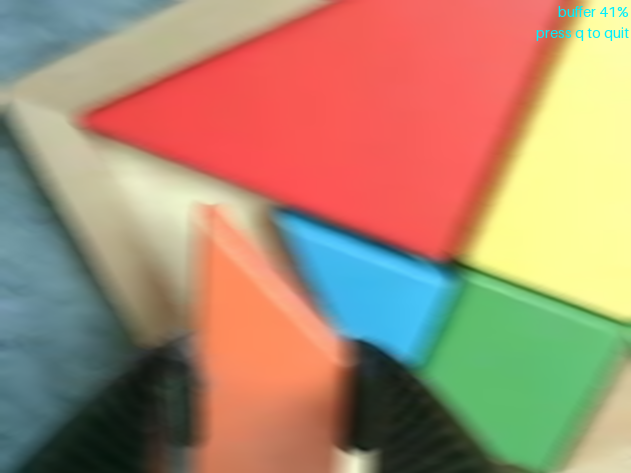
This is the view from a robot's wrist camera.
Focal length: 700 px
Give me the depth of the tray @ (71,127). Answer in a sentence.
The tray @ (71,127) has a depth from the camera of 4.7 inches.

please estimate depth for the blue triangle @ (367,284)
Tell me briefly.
The depth at the blue triangle @ (367,284) is 5.1 inches.

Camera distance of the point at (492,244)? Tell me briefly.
The depth at the point at (492,244) is 5.0 inches.

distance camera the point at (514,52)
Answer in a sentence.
The photo places the point at (514,52) at a depth of 4.6 inches.

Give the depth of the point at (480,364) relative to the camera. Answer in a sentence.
The camera is separated from the point at (480,364) by 5.4 inches.

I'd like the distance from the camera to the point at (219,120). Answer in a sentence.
The distance between the camera and the point at (219,120) comes out to 4.7 inches.

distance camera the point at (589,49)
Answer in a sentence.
As far as I can tell, the point at (589,49) is 4.7 inches from the camera.

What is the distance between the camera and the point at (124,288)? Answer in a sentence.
Relative to the camera, the point at (124,288) sits at a depth of 5.2 inches.

